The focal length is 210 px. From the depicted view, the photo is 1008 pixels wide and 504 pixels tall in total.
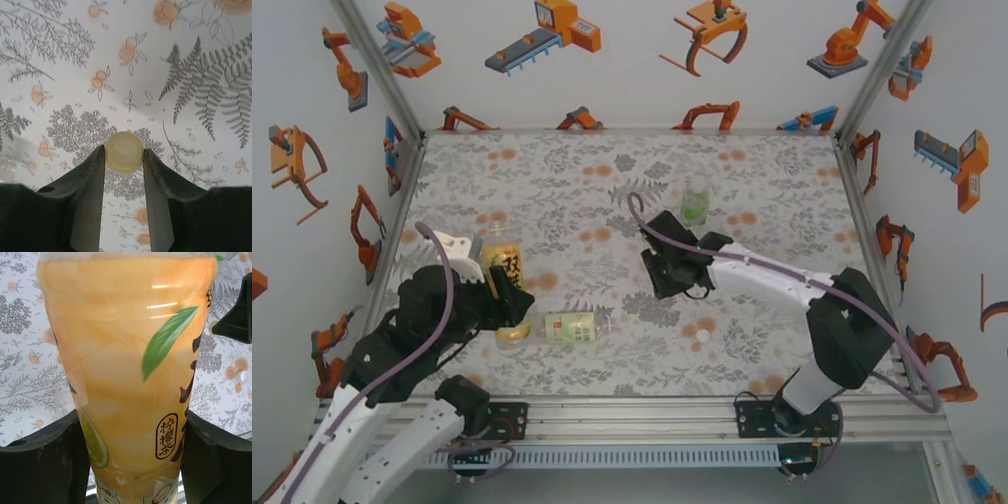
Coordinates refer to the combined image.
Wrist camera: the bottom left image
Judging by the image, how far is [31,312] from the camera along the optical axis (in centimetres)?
32.9

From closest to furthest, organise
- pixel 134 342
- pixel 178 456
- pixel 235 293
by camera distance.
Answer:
pixel 134 342 < pixel 178 456 < pixel 235 293

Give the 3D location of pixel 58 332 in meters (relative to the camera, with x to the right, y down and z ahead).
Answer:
(-0.022, -0.015, 0.069)

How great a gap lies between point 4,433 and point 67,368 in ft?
0.922

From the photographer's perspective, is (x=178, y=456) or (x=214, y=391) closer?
(x=178, y=456)

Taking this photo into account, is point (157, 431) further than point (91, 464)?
No

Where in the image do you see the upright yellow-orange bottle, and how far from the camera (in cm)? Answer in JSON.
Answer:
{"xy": [124, 357], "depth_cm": 6.5}

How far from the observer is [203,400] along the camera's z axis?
41.7 cm

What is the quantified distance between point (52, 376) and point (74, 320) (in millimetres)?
284

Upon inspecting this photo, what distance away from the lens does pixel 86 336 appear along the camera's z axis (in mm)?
64

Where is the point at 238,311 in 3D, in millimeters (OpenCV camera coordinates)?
(175, -104, 311)

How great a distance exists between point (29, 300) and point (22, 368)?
11.1 cm

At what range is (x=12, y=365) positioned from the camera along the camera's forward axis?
0.311 meters

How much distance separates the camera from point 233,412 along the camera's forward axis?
0.440 m

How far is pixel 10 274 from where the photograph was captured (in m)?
0.326

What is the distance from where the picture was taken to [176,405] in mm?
80

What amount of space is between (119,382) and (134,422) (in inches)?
0.71

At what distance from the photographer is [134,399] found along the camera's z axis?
0.073 m
